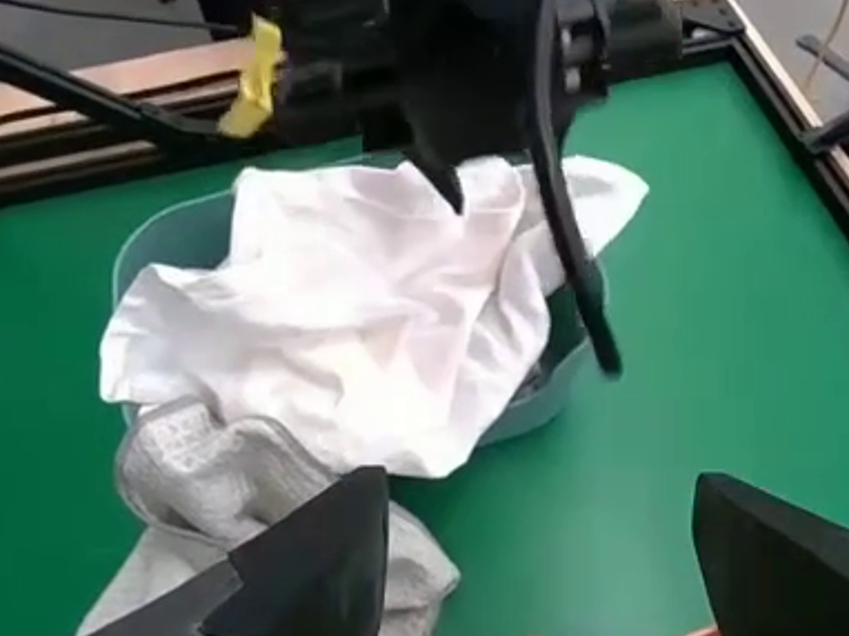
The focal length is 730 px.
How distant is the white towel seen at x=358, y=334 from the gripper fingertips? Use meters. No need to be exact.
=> 0.31 m
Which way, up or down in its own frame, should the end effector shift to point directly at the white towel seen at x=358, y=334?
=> down
